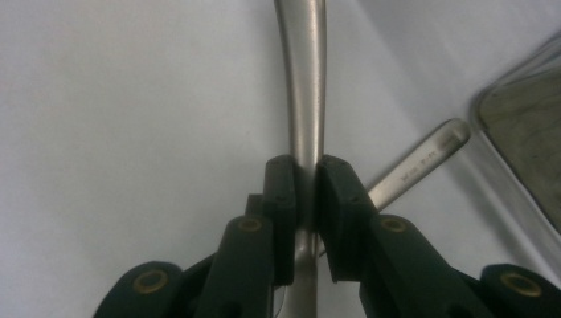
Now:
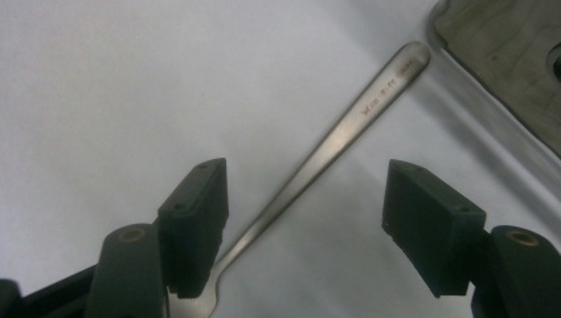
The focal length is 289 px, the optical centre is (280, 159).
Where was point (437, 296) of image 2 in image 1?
on the gripper
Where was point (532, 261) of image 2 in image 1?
on the gripper
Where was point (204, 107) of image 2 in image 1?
[248, 146]
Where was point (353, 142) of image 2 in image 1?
[386, 203]
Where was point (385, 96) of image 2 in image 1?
[424, 165]
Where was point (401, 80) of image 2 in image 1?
[441, 153]
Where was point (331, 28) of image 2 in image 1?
[383, 92]
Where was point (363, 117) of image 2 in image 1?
[401, 182]
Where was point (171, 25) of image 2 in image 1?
[229, 60]
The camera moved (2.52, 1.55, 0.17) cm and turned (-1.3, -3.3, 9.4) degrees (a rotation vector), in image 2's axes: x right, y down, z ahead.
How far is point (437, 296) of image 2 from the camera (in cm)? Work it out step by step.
Same point in image 1: it moves with the camera, so can't triangulate
Depth by eye ≈ 7.1 cm
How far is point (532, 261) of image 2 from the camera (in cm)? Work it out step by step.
Same point in image 1: it moves with the camera, so can't triangulate
Depth by eye ≈ 5.6 cm
